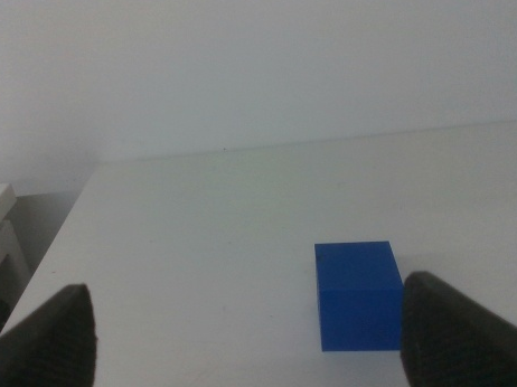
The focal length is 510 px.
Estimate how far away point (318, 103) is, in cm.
62.2
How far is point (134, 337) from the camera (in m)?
0.372
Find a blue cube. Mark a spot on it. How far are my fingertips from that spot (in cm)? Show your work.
Where the fingertips would meet: pixel (257, 309), depth ~ 11.9 cm
Blue cube: pixel (356, 267), depth ~ 32.2 cm
Forward = object depth - fingertip depth = 32.2 - 11.9 = 20.3 cm
Right of the fingertips ~ 6.9 cm
Down from the fingertips ~ 2.2 cm
Straight-line distance = sqrt(forward**2 + right**2 + down**2) = sqrt(20.3**2 + 6.9**2 + 2.2**2) = 21.6 cm
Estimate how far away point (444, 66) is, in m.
0.598
